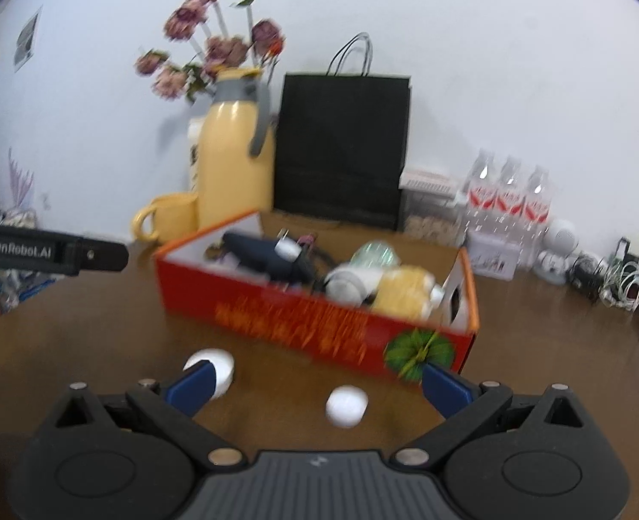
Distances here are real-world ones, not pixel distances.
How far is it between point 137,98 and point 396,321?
3.375ft

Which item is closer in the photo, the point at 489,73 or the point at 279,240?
the point at 279,240

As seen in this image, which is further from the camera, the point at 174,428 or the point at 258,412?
the point at 258,412

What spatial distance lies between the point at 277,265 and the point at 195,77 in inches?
20.55

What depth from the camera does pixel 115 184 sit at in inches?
37.11

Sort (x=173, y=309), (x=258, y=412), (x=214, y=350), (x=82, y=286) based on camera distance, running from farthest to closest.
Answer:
1. (x=82, y=286)
2. (x=173, y=309)
3. (x=214, y=350)
4. (x=258, y=412)

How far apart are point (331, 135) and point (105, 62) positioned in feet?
3.154

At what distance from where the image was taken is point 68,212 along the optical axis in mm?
1105

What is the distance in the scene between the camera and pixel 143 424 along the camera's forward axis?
2.71 inches

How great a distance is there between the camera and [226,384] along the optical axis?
237mm

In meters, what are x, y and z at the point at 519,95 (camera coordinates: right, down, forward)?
(0.416, -0.358, 0.508)

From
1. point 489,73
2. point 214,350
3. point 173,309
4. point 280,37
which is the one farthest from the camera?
point 489,73

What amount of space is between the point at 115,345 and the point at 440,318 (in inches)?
14.91

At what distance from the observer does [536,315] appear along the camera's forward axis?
1.310 ft

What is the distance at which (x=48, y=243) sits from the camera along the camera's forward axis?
0.118m

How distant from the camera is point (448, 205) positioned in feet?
1.672

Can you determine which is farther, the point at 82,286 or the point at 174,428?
the point at 82,286

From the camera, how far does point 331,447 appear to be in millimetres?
198

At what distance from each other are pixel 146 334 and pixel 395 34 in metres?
0.713

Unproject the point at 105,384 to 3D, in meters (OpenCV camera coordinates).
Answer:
(-0.194, 0.107, 0.223)

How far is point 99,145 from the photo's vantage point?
914 millimetres

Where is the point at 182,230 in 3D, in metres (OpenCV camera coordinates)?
(-0.252, -0.058, 0.550)

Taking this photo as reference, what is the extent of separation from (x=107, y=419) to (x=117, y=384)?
0.223m
